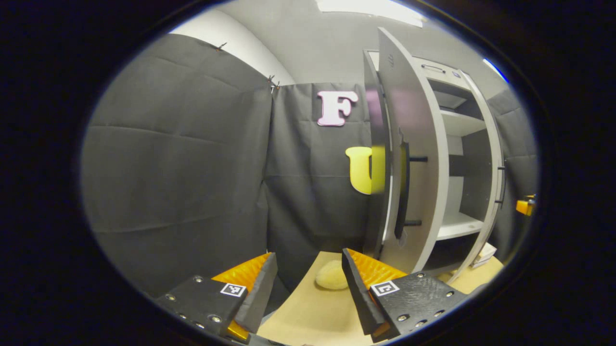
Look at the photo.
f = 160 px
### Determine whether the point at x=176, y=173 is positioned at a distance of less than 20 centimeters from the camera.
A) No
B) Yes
A)

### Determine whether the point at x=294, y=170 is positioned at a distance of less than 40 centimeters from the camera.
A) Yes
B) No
B)

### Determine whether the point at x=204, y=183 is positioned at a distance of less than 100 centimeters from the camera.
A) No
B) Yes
B)

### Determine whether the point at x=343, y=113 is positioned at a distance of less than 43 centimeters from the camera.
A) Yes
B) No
B)

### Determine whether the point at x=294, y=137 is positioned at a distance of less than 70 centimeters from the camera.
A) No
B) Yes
A)

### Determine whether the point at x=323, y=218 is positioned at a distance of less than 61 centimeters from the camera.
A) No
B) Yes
A)

